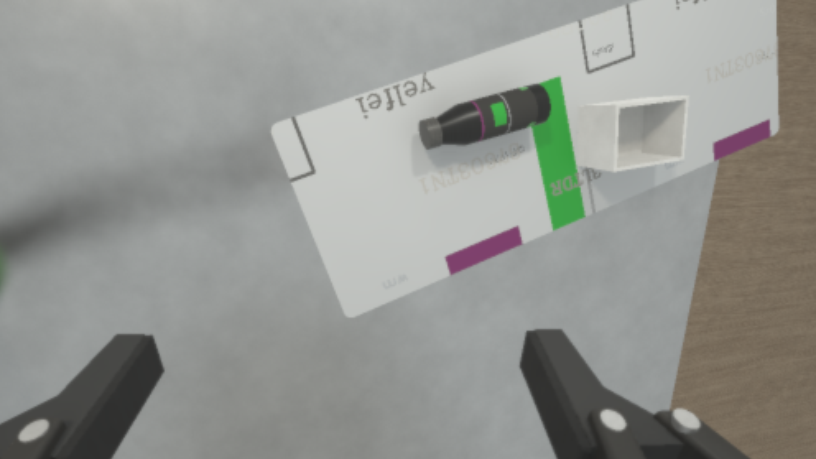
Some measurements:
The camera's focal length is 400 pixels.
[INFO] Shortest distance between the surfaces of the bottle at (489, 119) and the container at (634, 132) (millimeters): 64
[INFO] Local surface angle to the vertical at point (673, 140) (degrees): 1
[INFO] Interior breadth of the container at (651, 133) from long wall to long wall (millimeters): 62
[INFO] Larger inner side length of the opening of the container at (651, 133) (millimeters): 85
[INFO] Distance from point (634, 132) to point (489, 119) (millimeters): 217
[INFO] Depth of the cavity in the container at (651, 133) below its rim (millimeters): 52
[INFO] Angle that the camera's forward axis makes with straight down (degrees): 23
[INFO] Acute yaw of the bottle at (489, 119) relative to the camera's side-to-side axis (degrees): 13
